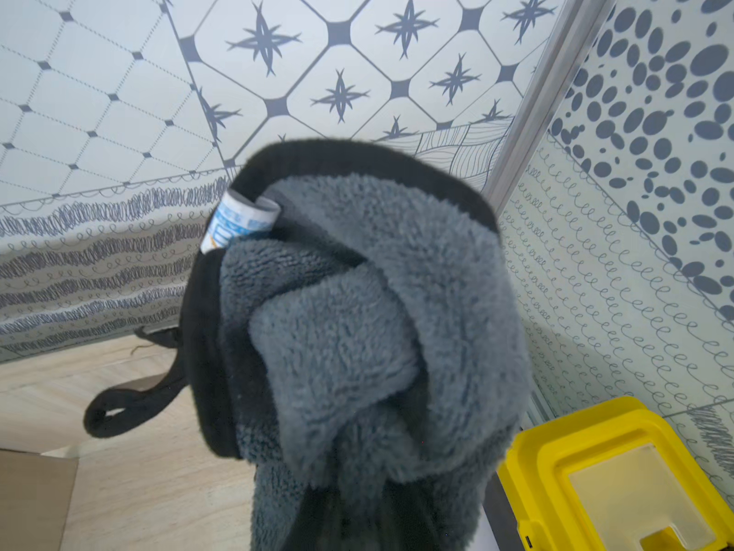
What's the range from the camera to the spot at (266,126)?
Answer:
32.7 centimeters.
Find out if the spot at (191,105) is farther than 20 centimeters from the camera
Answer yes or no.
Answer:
Yes.
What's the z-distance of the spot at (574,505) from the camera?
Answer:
27.1 centimeters.
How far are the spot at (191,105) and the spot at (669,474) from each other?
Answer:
54.4 centimeters.
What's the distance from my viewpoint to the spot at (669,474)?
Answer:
28.8 centimeters.
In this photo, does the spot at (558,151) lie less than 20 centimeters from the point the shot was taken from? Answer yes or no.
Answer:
No.
